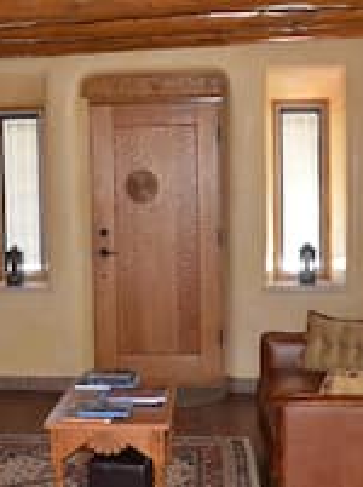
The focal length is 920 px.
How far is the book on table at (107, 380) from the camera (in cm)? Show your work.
Edges: (76, 380), (139, 380)
Real span ≈ 28.7 cm
Span in the image = 139 - 76 = 63 px
Depth = focal length · real span / span in the image = 920 · 28.7 / 63 = 419.1 cm
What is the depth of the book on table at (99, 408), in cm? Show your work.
Edges: (75, 409), (132, 410)
Real span ≈ 22.7 cm
Span in the image = √((132 - 75)² + (410 - 409)²) = 57 px
Depth = focal length · real span / span in the image = 920 · 22.7 / 57 = 366.4 cm
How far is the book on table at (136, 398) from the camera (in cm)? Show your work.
Edges: (104, 396), (168, 396)
Real span ≈ 26.7 cm
Span in the image = 168 - 104 = 64 px
Depth = focal length · real span / span in the image = 920 · 26.7 / 64 = 383.8 cm
